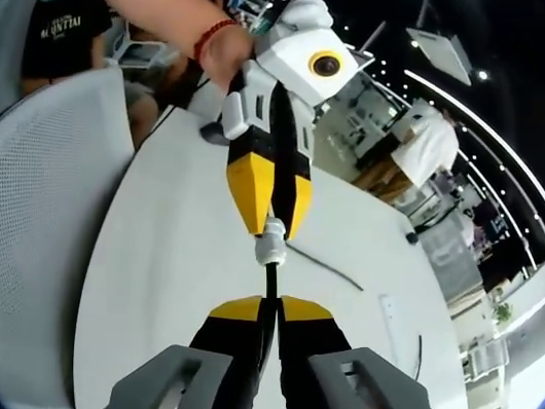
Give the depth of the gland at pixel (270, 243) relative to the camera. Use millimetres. Approximately 123 millimetres.
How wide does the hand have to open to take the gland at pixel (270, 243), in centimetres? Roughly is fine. Approximately 2 centimetres.
